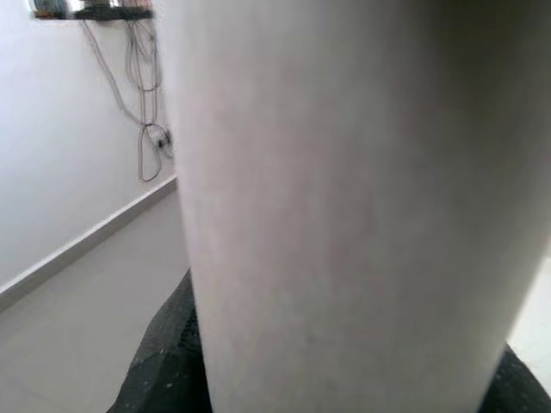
Of the two, pixel (365,23) and pixel (264,282), the farther is pixel (264,282).
The distance separating pixel (330,99) and pixel (297,385) is roughly 5 cm.
Going straight from pixel (532,184) to pixel (264,282) covers 4 cm.
The estimated depth of pixel (532,184) from the camera is 4 cm.
